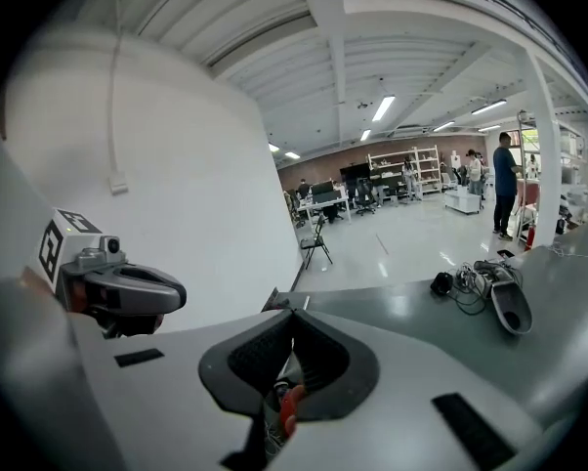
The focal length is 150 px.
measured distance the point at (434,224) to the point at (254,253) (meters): 3.70
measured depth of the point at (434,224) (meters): 2.53
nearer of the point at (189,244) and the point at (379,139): point at (189,244)
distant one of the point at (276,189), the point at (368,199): point at (368,199)
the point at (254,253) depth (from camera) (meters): 1.39
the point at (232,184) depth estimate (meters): 1.24
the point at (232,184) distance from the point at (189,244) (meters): 0.69
